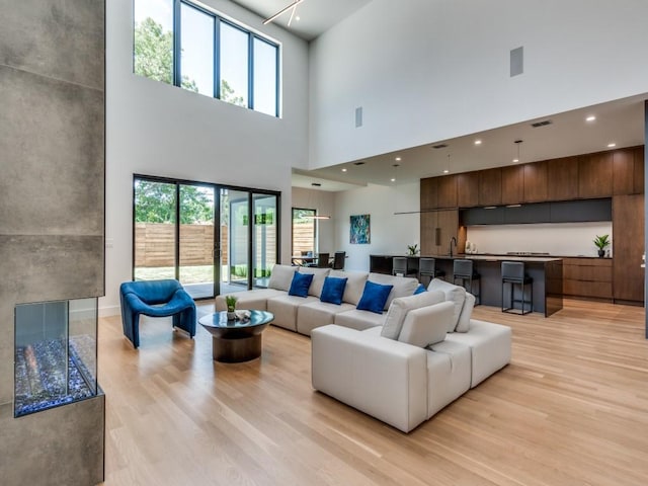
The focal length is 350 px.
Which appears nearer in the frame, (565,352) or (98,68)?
(98,68)

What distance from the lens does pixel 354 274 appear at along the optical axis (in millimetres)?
5023

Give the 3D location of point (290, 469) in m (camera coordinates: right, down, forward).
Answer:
(-0.20, 1.33, 2.03)

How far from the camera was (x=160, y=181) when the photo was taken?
264 inches

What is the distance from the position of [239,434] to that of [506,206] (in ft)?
27.2

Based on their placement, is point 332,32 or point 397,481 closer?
point 397,481

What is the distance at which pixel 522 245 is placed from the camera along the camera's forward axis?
28.2ft

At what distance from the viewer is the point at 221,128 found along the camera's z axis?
7551 mm

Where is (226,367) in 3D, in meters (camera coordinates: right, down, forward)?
(-1.03, 1.31, 3.65)

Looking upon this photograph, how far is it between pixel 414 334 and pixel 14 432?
2.40m

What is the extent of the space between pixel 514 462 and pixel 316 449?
1.21m

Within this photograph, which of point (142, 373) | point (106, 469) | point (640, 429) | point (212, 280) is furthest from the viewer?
point (212, 280)

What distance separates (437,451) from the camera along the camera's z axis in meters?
2.21

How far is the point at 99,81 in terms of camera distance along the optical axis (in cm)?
185

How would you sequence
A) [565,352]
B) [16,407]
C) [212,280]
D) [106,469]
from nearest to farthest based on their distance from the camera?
[16,407], [106,469], [565,352], [212,280]

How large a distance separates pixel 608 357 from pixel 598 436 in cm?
206

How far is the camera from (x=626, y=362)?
3.77 m

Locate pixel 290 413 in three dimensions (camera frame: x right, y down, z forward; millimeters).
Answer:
(-262, 1320, 2678)

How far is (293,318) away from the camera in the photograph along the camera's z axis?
16.2 ft

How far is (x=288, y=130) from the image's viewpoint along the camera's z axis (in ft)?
28.6

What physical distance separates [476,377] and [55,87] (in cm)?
365

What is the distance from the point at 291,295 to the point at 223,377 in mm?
2235

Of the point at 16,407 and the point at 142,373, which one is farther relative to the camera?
the point at 142,373
